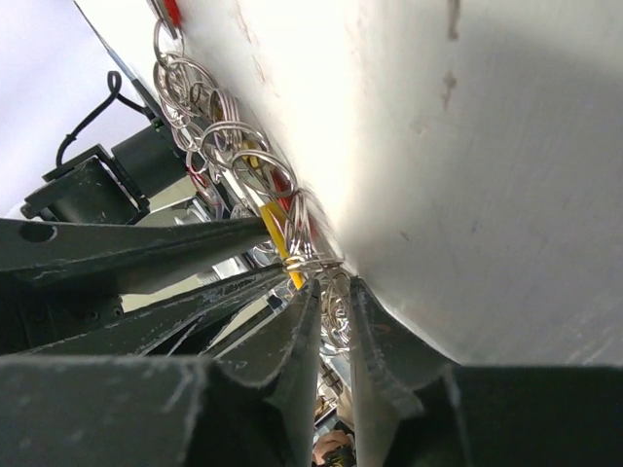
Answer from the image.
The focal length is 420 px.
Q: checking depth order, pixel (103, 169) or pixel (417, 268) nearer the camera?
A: Pixel (417, 268).
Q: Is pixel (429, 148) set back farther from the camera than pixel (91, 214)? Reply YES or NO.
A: NO.
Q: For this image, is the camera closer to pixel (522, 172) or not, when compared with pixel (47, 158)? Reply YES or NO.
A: YES.
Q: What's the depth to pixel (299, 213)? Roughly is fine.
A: Approximately 6 inches.
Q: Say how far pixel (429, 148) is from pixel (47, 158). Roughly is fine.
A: Approximately 31 inches.
